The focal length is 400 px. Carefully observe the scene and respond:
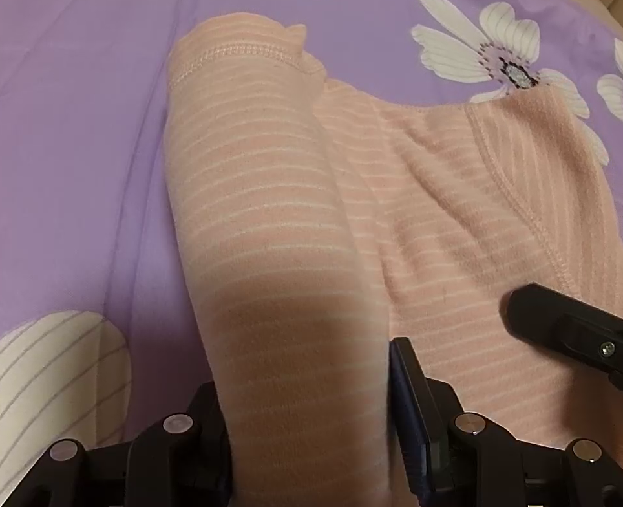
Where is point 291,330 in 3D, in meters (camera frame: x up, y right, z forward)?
(-0.016, -0.004, 0.082)

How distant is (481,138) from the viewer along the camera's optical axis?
14.5 centimetres

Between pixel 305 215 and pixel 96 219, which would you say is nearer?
pixel 305 215

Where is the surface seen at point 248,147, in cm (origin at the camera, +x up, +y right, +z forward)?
(2.6, -1.6, 9.6)

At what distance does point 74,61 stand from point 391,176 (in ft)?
0.59

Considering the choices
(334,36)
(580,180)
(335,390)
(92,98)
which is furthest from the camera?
(334,36)

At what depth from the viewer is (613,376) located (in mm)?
90

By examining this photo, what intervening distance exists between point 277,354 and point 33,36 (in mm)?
242

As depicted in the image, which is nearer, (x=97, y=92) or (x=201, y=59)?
(x=201, y=59)

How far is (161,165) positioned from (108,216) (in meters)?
0.03

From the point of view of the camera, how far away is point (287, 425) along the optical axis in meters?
0.08

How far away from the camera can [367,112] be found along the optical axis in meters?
0.15

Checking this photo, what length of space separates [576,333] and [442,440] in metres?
0.06

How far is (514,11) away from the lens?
0.35 m

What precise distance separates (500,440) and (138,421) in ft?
0.34

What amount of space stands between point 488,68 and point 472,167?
0.22 metres

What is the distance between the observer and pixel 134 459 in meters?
0.06

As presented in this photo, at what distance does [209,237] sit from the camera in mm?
91

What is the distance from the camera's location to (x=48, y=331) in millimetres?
112

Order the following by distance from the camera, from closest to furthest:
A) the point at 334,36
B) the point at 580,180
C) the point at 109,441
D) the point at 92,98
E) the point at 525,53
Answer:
the point at 109,441 < the point at 580,180 < the point at 92,98 < the point at 334,36 < the point at 525,53

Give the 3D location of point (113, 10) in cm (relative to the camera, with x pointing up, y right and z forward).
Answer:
(15.5, -13.0, 19.8)

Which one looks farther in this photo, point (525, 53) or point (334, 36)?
point (525, 53)

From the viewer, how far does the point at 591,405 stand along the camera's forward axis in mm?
107
